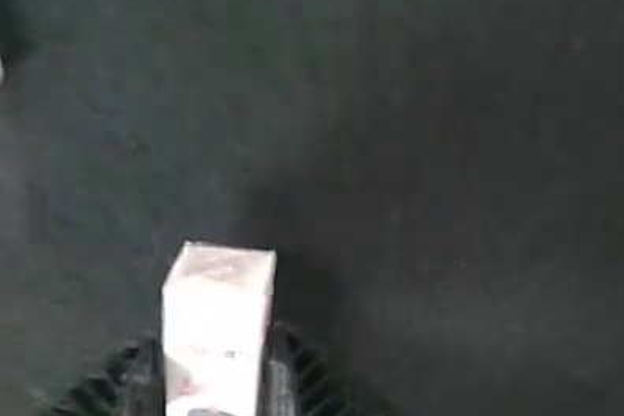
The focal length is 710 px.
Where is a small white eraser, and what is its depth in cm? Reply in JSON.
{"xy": [218, 289], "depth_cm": 11.3}
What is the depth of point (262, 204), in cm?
13.2
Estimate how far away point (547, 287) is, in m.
0.14
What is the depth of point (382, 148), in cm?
12.5
